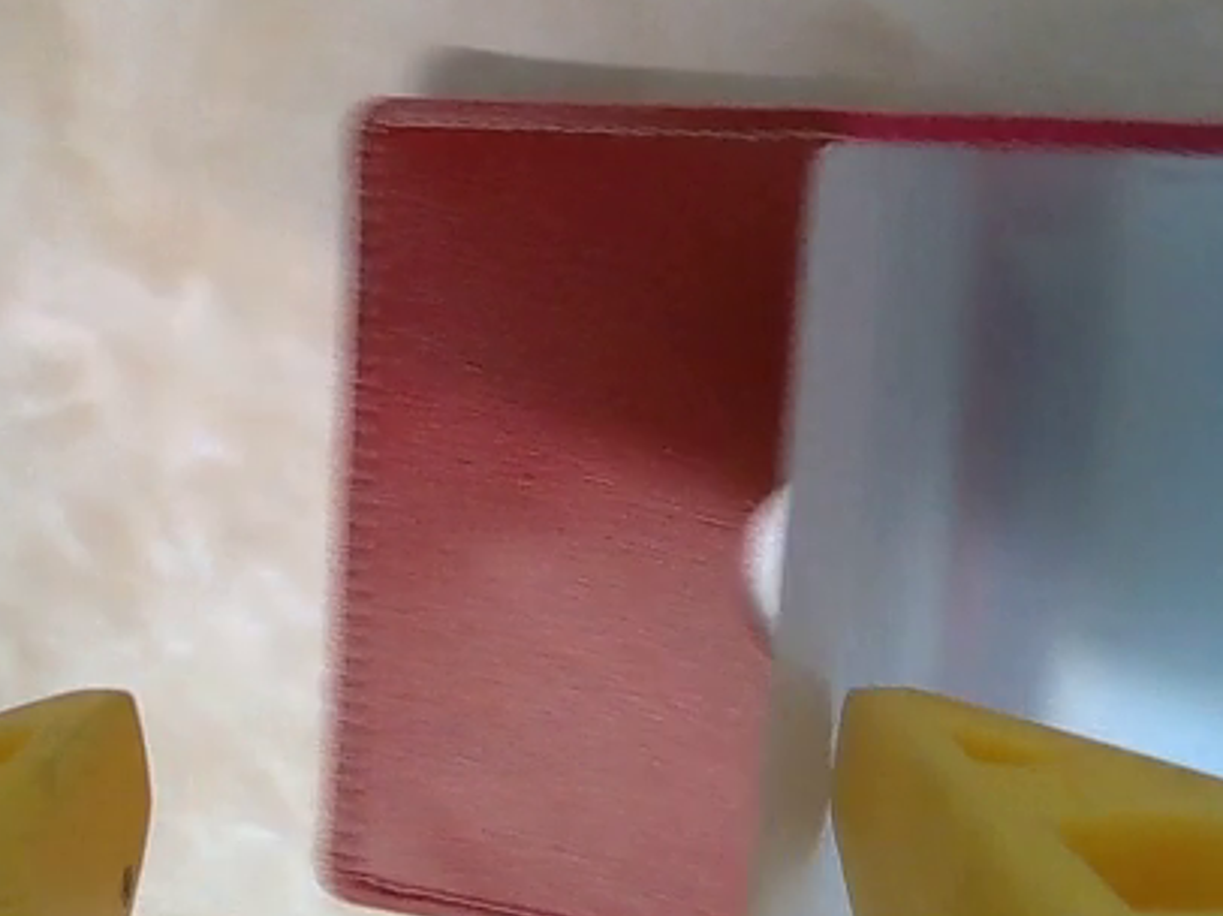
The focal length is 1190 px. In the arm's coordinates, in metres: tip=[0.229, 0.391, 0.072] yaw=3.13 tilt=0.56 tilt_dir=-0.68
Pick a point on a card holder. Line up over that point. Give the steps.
Card holder: at (561, 528)
Spot straight below the gripper: (680, 554)
Offset right in the picture ≈ -0.015 m
Offset up in the picture ≈ 0.002 m
Picture right, in the arm's axes = (cos(yaw), sin(yaw)) = (cos(3.13), sin(3.13)) = (-1.000, 0.012)
Picture up, in the arm's axes = (-sin(yaw), cos(yaw)) = (-0.012, -1.000)
Move = offset right × picture right + offset up × picture up = -0.015 × (-1.000, 0.012) + 0.002 × (-0.012, -1.000) = (0.015, -0.002) m
Goal = tip + move = (0.229, 0.391) + (0.015, -0.002) = (0.244, 0.389) m
Distance to move = √(0.015² + (-0.002)²) = 0.015 m
Lined up already (within 0.02 m)? 0.015 < 0.02, so yes
